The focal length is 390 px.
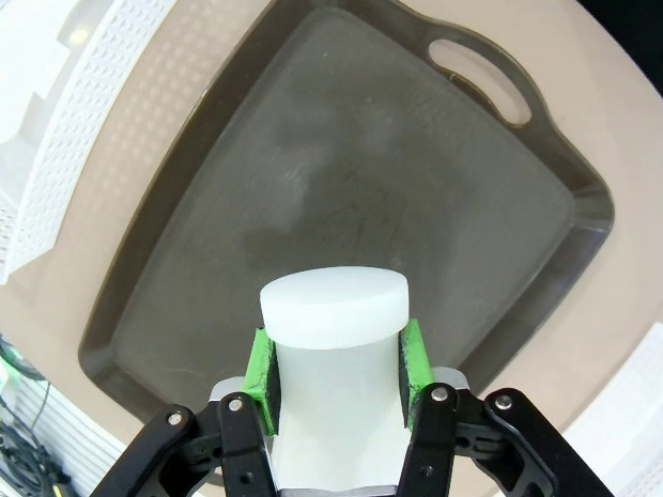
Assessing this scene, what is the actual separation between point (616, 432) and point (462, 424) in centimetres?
37.7

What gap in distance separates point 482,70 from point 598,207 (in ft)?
0.434

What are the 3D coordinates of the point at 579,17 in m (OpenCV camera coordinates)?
(0.196, -0.187, 0.225)

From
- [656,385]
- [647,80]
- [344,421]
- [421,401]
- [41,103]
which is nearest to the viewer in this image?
[421,401]

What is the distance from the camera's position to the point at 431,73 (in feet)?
0.797

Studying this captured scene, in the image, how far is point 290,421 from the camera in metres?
0.126

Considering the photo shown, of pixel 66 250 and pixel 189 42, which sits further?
pixel 66 250

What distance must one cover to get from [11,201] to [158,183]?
195 millimetres

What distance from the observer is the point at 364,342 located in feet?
0.388

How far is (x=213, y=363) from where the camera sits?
302mm

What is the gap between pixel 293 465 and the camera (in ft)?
0.419

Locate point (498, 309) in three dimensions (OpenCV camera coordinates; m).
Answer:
(0.129, 0.046, 0.278)

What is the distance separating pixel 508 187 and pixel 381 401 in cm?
19.9

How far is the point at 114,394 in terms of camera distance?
29.4 centimetres

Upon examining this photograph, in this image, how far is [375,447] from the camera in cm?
12.3

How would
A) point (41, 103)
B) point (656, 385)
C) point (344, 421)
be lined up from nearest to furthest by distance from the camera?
point (344, 421) → point (41, 103) → point (656, 385)

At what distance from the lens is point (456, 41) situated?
212 millimetres

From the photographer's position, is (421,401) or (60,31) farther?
(60,31)

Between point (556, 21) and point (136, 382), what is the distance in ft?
1.544

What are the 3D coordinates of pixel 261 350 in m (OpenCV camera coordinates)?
(-0.024, 0.035, 0.129)

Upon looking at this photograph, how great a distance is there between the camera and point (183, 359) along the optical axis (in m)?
0.303

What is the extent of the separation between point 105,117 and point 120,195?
6.5cm

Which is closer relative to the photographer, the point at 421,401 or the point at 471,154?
the point at 421,401
